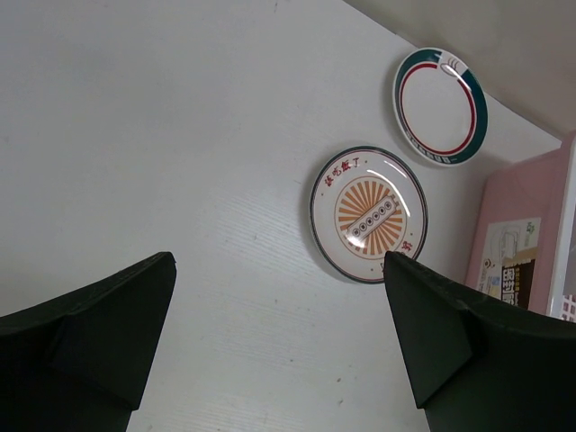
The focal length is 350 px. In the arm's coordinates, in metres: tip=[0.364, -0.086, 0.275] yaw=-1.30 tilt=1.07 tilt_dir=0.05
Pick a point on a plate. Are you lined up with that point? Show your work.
Plate: pixel (369, 211)
Going straight down, the gripper lands at: (200, 266)
Gap right in the picture ~ 0.217 m
Gap up in the picture ~ 0.072 m
Picture right, in the arm's axes = (cos(yaw), sin(yaw)) = (cos(-1.30), sin(-1.30)) = (0.267, -0.964)
Picture up, in the arm's axes = (-sin(yaw), cos(yaw)) = (0.964, 0.267)
Move = gap right * picture right + gap up * picture up = 0.217 * (0.267, -0.964) + 0.072 * (0.964, 0.267) = (0.127, -0.190) m
Goal = tip + move = (0.364, -0.086) + (0.127, -0.190) = (0.491, -0.276) m
Length of the move = sqrt(0.127**2 + (-0.190)**2) = 0.229 m
Lined up (within 0.02 m)? 0.229 >= 0.02, so no
